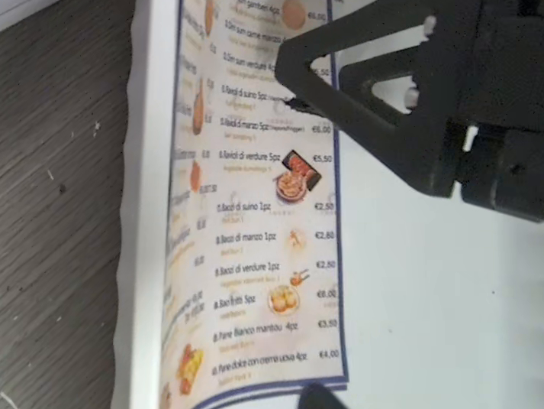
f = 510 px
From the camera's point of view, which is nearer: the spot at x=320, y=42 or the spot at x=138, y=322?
The spot at x=138, y=322, by the look of it.
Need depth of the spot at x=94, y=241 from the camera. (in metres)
Estimated at 0.197 m.
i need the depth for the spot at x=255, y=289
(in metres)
I'd estimate 0.235 m.
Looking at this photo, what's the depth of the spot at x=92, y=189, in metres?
Maybe 0.196 m.
